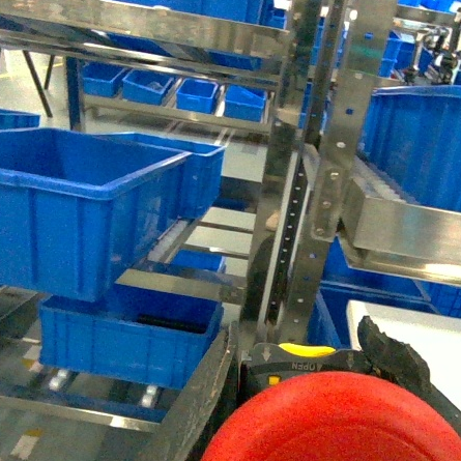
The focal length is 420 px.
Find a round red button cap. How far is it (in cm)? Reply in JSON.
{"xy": [338, 435], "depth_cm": 6.0}
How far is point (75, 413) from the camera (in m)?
0.95
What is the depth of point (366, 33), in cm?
57.5
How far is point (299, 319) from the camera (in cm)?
82.4
